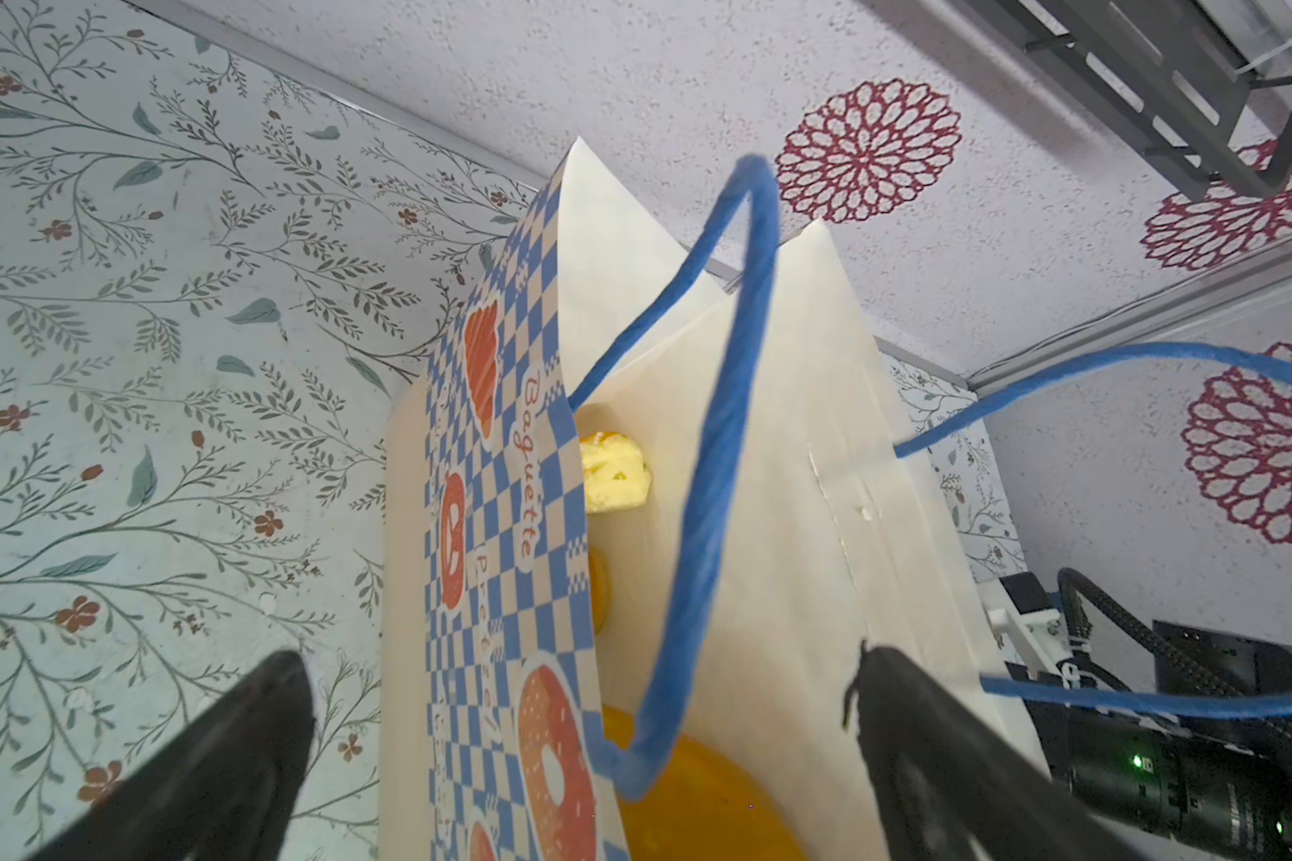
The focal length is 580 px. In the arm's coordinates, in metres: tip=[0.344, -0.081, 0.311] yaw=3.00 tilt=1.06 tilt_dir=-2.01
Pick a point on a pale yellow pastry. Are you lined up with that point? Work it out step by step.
Pale yellow pastry: at (615, 466)
Going straight down, the gripper lands at: (334, 705)
Offset right in the image: about 0.121 m
Offset up in the image: about 0.115 m
Image right, in the arm's axes = (cos(yaw), sin(yaw)) = (cos(3.00), sin(3.00)) = (-0.990, 0.141)
Image up, in the arm's axes = (-sin(yaw), cos(yaw)) = (-0.141, -0.990)
Move = offset right * image right + offset up * image up = 0.121 * (-0.990, 0.141) + 0.115 * (-0.141, -0.990) = (-0.136, -0.097) m
Target = tip + move = (0.344, -0.081) + (-0.136, -0.097) = (0.208, -0.178) m
Length of the move = sqrt((-0.136)^2 + (-0.097)^2) = 0.167 m
Lined up (within 0.02 m)? 0.167 >= 0.02, so no
